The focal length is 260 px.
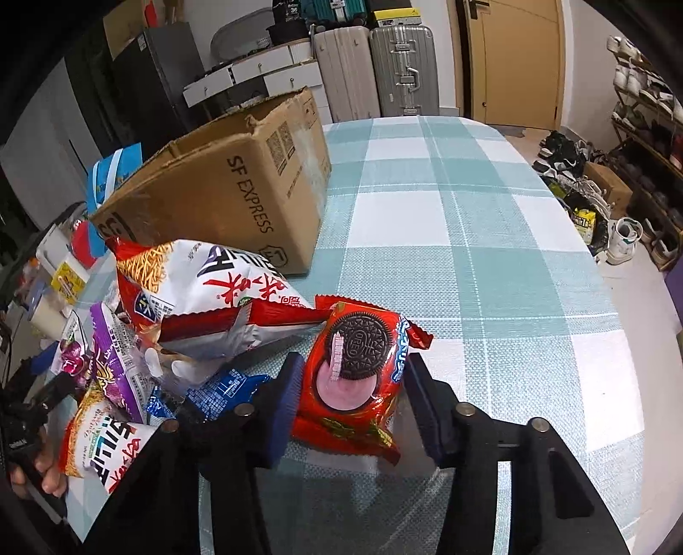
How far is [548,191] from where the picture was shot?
22.9cm

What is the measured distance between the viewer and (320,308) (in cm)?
15.3

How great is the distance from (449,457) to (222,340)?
10.6cm

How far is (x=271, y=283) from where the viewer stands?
5.16 inches

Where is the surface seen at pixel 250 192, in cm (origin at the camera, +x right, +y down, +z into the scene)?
(-6.2, -6.2, 14.1)

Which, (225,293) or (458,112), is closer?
(225,293)

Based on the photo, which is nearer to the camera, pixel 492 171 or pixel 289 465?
pixel 289 465

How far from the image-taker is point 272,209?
0.499ft

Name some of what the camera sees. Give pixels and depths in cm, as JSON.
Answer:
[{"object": "counter", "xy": [469, 265], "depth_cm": 18.6}, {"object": "cardboard box", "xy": [222, 188], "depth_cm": 13.5}]

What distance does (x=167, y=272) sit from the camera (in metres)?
0.114

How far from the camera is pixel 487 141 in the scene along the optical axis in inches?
12.63

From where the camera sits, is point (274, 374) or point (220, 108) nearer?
point (274, 374)

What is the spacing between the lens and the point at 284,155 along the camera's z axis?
0.151 m

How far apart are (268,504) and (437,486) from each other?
0.095 metres

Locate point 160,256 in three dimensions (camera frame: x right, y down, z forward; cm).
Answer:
(-10.5, -2.1, 11.3)

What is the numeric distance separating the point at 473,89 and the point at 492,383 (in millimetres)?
2280

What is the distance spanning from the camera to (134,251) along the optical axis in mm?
139

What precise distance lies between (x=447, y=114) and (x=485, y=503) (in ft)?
8.228
